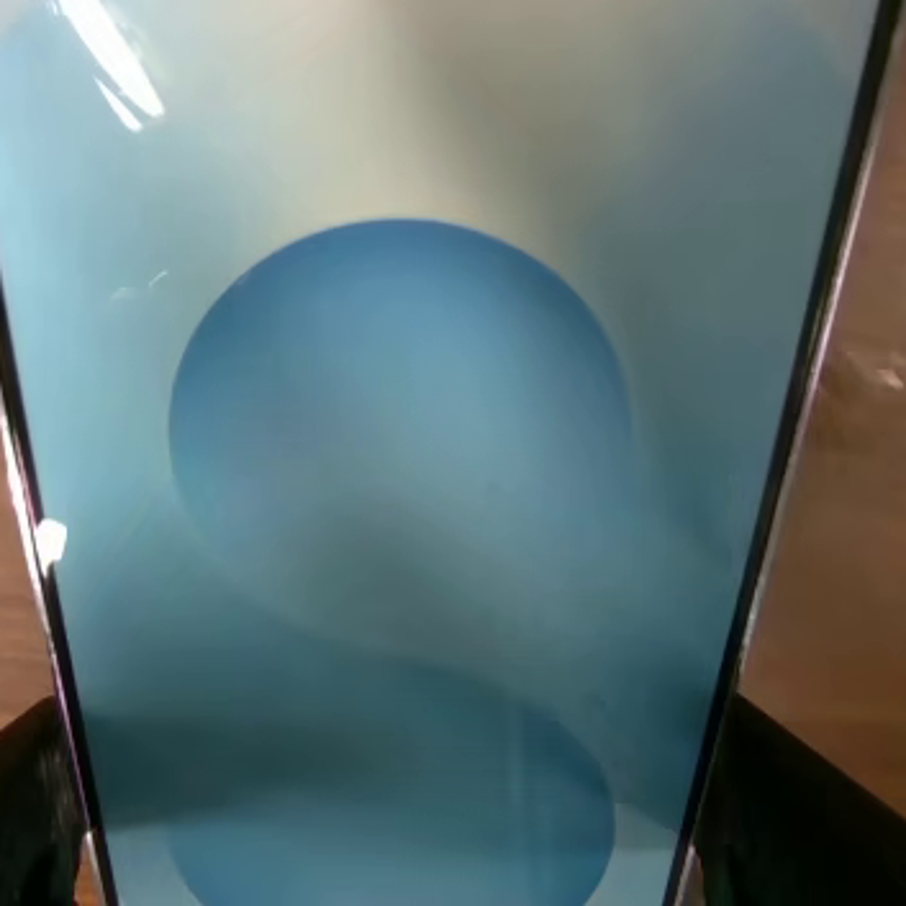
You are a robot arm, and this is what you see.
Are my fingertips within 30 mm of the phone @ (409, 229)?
no
